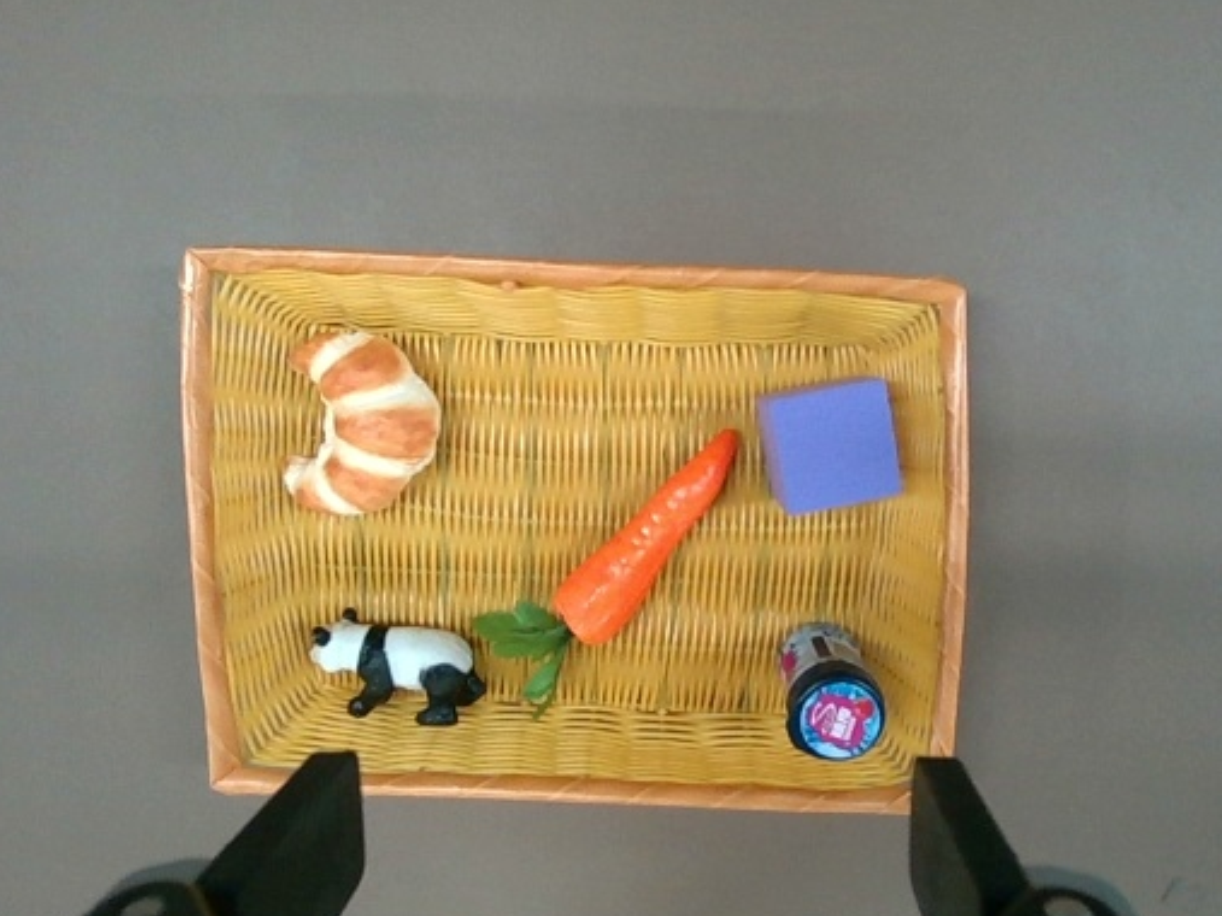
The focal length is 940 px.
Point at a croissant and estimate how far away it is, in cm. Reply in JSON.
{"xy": [379, 406], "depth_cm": 47.9}
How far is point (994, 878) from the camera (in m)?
0.114
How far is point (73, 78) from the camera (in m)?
0.503
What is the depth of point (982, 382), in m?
0.534
